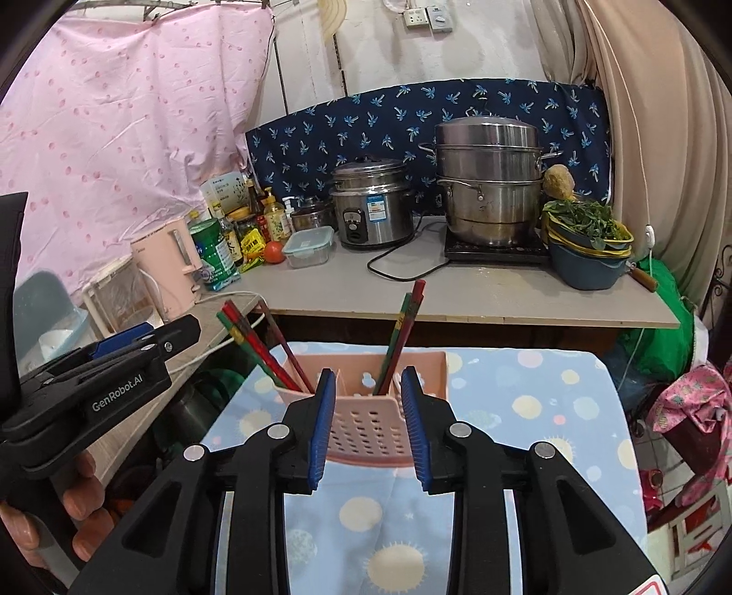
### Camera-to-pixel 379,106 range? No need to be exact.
The depth is 0.82 m.

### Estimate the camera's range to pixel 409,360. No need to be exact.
Around 0.30 m.

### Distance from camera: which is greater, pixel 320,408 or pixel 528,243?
Probably pixel 528,243.

